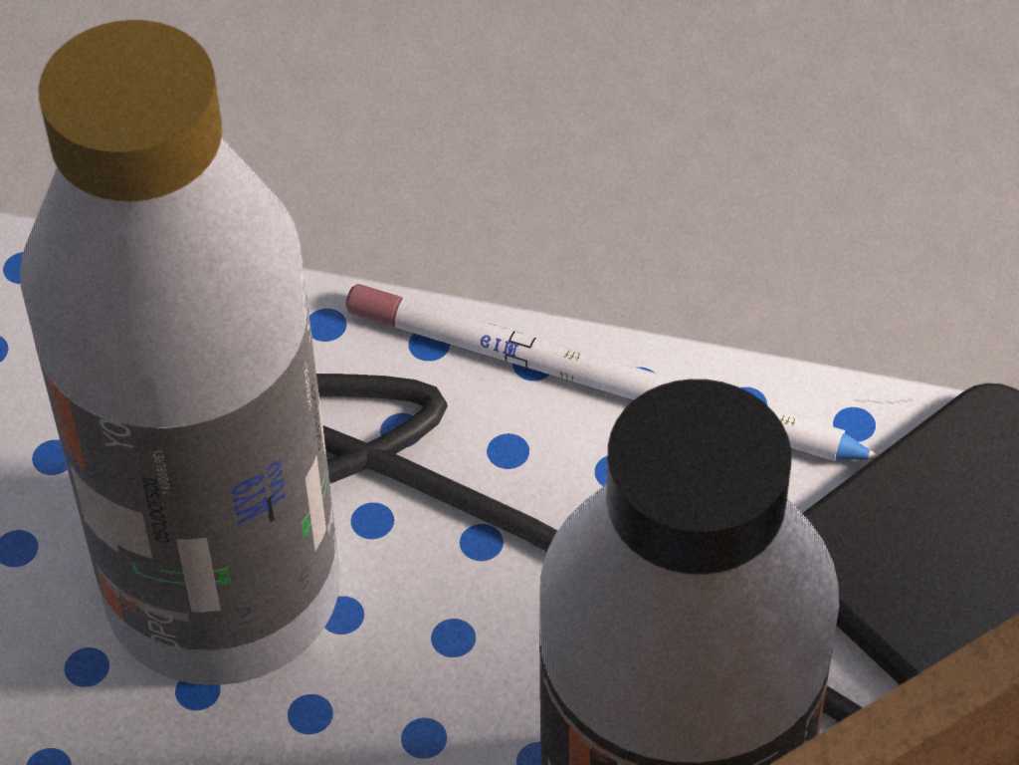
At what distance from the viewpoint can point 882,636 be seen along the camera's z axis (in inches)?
22.71

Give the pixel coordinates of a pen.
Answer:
(566, 362)

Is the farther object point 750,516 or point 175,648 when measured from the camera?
point 175,648

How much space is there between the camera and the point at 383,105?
171.8 cm

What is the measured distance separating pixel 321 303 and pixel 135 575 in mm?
111

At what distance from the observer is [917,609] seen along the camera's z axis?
0.581 meters

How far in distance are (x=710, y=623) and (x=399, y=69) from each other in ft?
4.287

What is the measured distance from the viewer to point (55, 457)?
616 millimetres

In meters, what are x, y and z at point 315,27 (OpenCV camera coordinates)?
(-0.124, -0.228, 1.757)

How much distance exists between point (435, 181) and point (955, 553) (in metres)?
1.113

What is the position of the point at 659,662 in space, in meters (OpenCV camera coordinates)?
(0.025, 0.047, 0.459)

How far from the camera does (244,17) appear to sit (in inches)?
69.41

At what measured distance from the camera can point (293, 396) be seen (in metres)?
0.519

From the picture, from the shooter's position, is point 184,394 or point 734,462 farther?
point 184,394

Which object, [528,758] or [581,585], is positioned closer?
[581,585]

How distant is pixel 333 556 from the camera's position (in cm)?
58.1

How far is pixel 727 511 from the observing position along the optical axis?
43.8 centimetres

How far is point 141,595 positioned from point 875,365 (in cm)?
107.9
